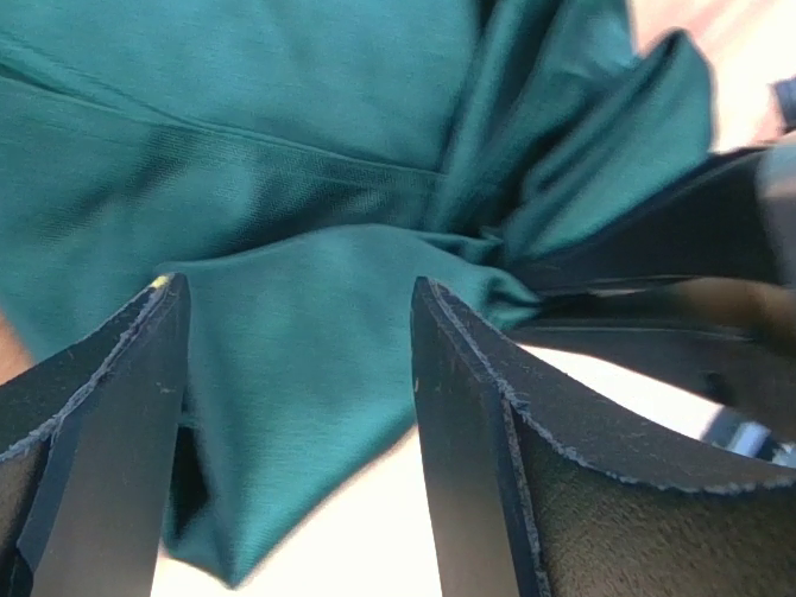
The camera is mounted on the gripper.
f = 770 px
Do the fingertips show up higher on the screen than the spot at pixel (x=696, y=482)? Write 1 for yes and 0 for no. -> 1
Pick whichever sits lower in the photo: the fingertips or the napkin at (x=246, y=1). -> the fingertips
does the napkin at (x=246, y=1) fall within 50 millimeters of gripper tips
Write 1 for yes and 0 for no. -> 0
